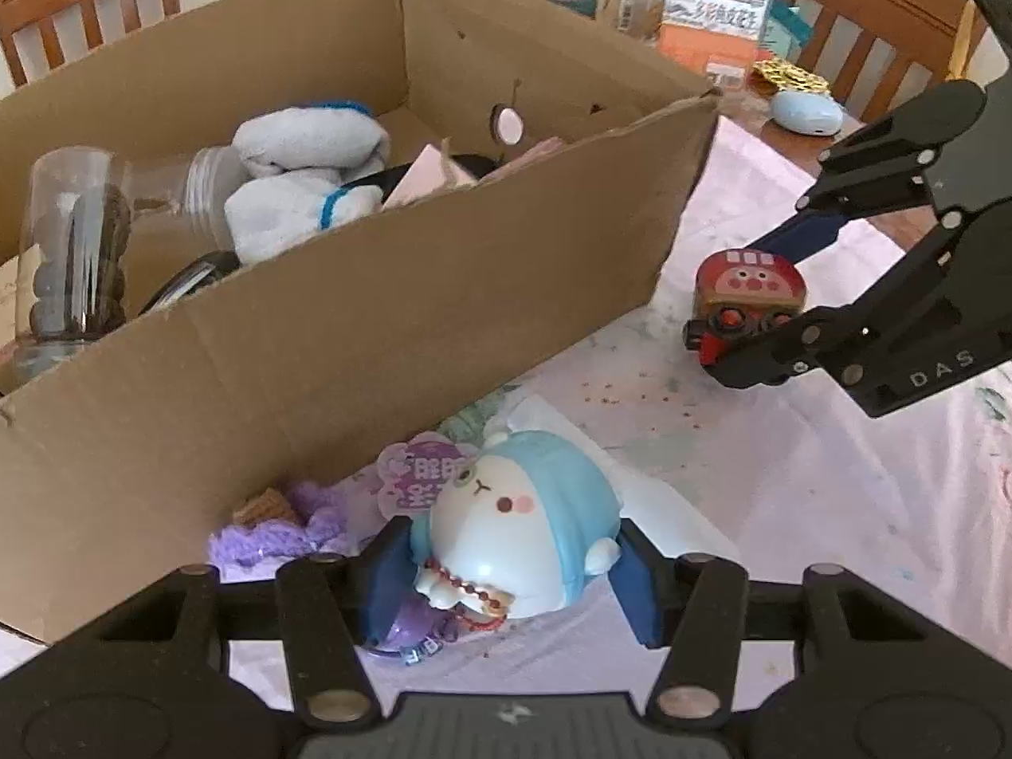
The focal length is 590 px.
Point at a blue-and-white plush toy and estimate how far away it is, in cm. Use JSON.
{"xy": [513, 538], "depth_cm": 12.4}
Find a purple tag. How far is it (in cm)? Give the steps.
Pixel: (421, 466)
Edge pixels: (379, 509), (443, 436)
Apparent size = √((443 - 379)² + (509 - 436)²) = 97 px
Physical size ≈ 3.5 cm
Depth = focal length · physical size / apparent size = 590 · 3.5 / 97 = 21.3 cm
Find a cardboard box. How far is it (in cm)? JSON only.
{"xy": [97, 477], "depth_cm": 11.5}
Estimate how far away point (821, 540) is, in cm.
19.6
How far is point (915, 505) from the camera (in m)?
0.205
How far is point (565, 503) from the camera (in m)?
0.129
